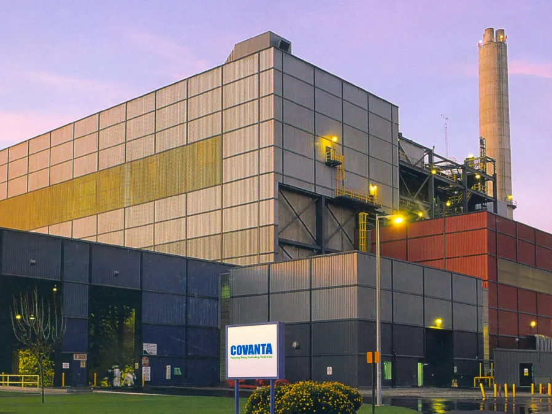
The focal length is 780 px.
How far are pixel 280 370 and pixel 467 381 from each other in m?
50.5

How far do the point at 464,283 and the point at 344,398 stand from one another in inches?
1858

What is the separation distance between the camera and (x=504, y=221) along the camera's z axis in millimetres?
78249

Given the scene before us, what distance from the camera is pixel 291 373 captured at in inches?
2384

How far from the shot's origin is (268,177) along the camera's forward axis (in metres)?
70.8

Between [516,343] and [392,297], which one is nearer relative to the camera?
[392,297]

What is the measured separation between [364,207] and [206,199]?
52.7 feet

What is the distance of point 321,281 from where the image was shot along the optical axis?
5992 centimetres

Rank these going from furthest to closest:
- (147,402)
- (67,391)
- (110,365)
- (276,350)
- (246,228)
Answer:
(246,228), (110,365), (67,391), (147,402), (276,350)

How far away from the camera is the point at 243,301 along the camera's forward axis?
6558 centimetres

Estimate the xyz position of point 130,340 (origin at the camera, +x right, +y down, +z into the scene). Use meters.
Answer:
(-11.32, 10.39, 60.47)

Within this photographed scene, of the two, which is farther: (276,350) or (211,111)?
(211,111)

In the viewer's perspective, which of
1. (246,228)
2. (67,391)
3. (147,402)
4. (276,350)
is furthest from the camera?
(246,228)

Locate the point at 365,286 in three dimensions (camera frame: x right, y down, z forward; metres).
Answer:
(6.74, 5.94, 58.31)

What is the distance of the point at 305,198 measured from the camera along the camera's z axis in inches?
2937

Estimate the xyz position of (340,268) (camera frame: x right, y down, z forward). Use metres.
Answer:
(4.89, 4.63, 58.72)

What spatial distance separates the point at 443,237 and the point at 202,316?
86.8 feet

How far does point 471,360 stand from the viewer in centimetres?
6859

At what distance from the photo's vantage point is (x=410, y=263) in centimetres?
6291

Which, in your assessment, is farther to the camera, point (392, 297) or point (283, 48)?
point (283, 48)

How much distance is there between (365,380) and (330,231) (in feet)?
72.8

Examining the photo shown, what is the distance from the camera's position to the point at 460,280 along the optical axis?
68474mm

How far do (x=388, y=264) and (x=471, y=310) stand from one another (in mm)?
13449
